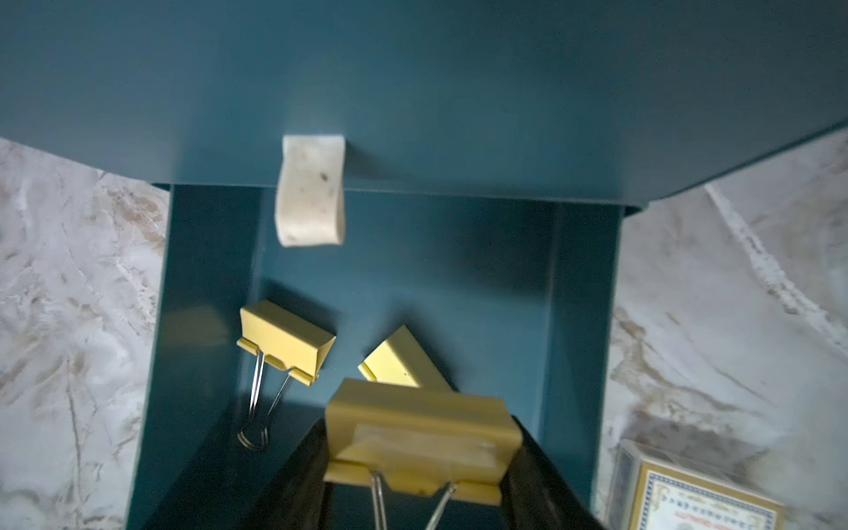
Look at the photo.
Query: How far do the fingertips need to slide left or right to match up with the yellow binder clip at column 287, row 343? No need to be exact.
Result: 7 centimetres left
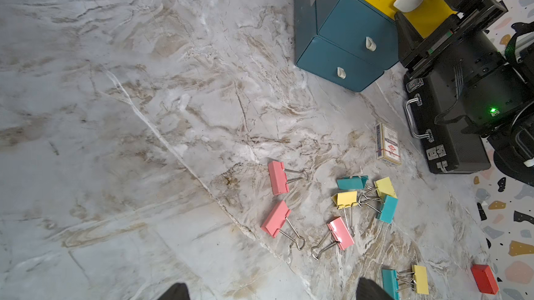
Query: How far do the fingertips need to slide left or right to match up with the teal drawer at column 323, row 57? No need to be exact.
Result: 10 centimetres right
